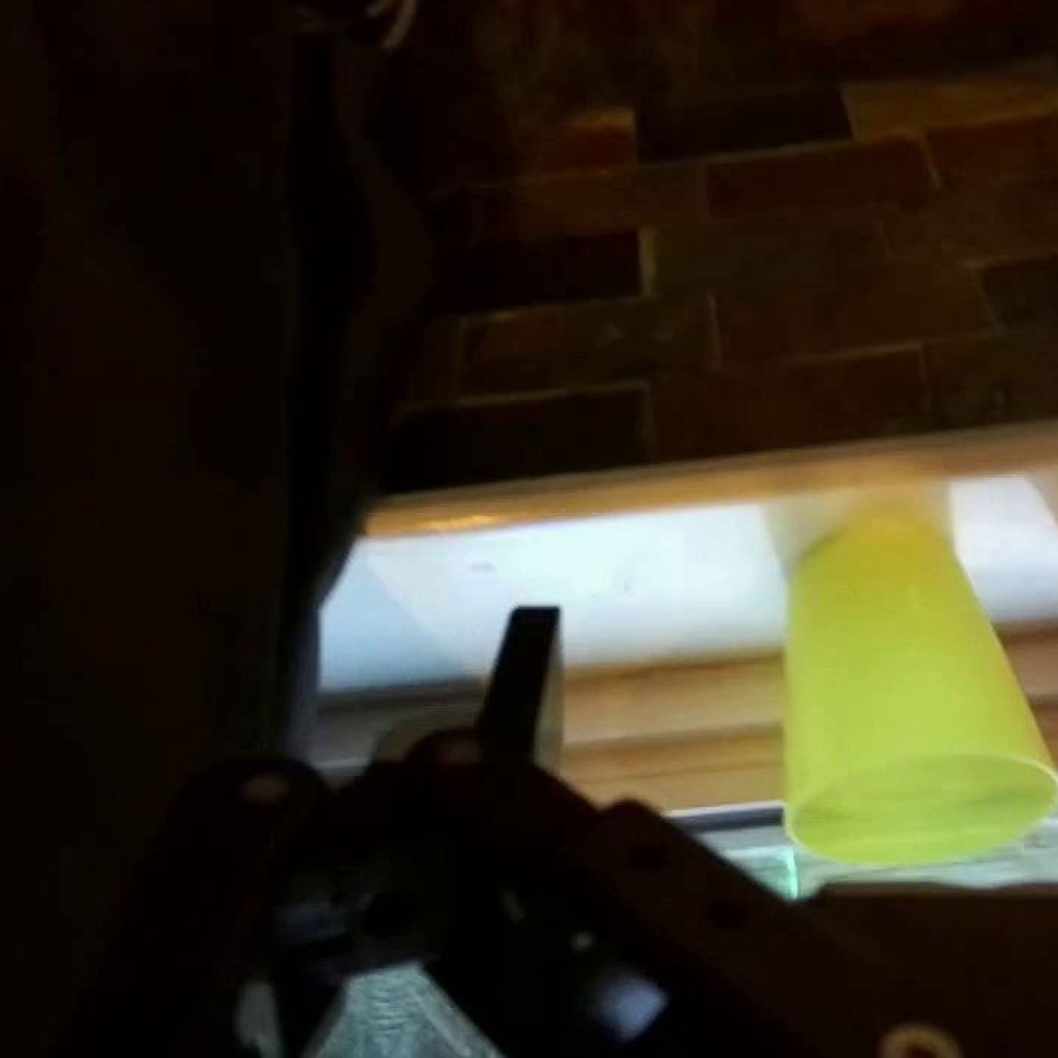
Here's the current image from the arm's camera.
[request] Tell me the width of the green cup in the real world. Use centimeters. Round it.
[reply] Approximately 7 cm.
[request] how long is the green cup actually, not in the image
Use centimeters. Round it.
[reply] Estimated 10 cm.
